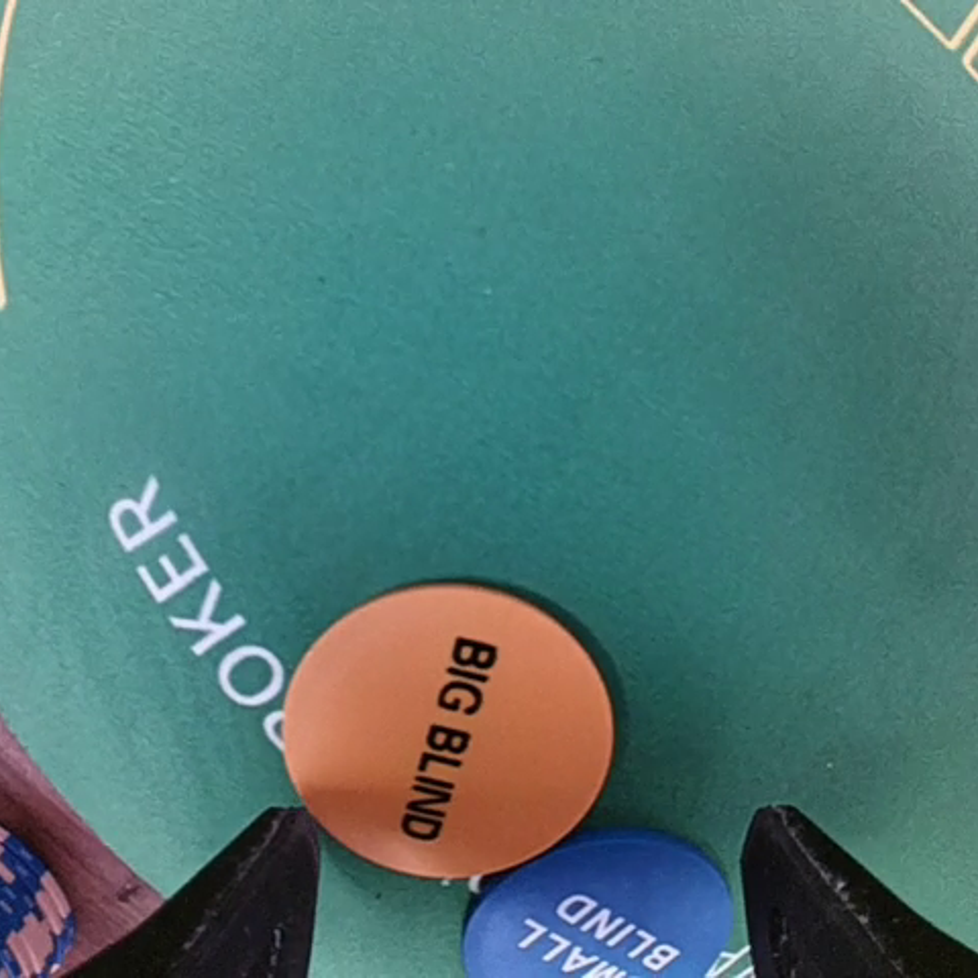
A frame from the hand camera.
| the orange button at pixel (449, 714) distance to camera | 9.5 centimetres |
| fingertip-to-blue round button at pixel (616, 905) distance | 2.4 centimetres |
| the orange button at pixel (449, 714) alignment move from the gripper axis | 1.2 centimetres left, then 1.9 centimetres up |
